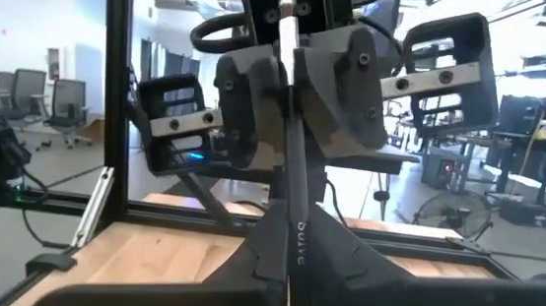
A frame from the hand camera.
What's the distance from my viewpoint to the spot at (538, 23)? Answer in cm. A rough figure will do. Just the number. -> 404
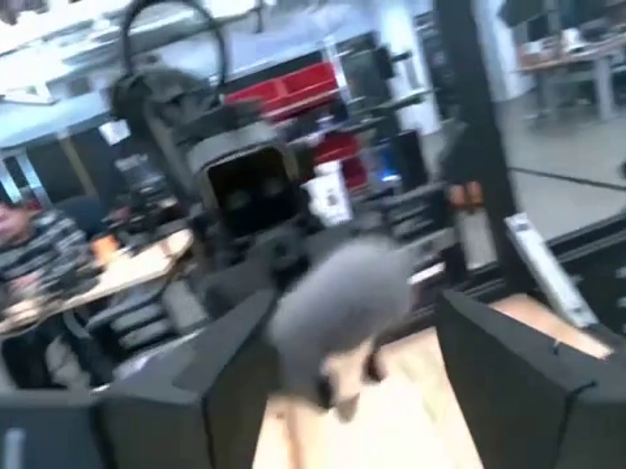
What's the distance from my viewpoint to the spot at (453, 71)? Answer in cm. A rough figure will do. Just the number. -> 47
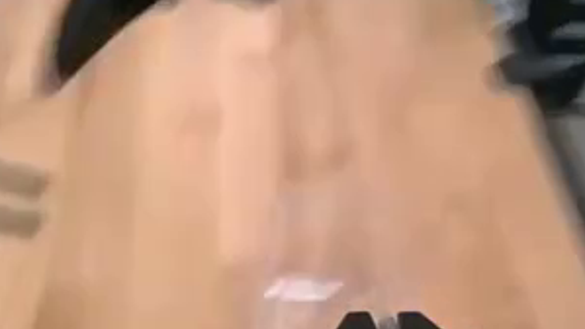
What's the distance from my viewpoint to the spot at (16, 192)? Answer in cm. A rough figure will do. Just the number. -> 38
